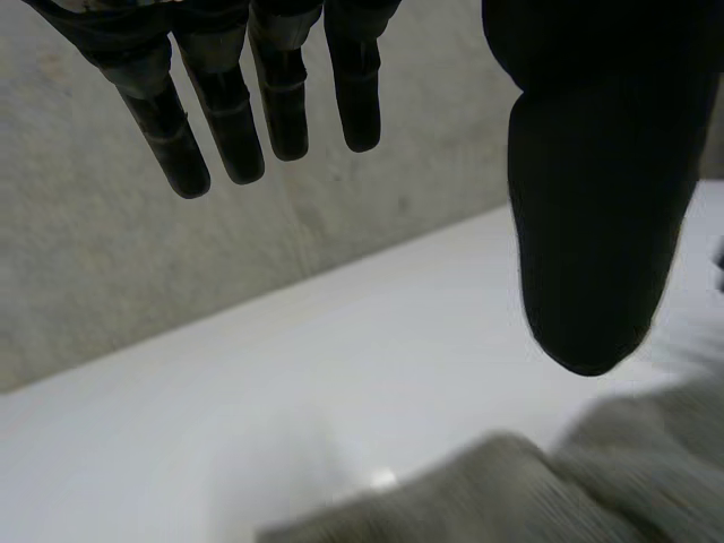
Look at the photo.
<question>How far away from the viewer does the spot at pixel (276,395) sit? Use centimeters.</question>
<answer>roughly 46.2 centimeters</answer>
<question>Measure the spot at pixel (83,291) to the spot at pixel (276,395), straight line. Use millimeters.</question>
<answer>roughly 406 millimeters</answer>
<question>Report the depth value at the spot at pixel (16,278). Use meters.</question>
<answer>roughly 0.633 meters</answer>
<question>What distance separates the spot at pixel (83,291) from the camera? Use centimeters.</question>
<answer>roughly 66.8 centimeters</answer>
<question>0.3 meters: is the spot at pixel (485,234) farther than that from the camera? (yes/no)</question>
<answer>yes</answer>
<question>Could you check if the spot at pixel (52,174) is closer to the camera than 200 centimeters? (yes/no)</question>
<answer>yes</answer>
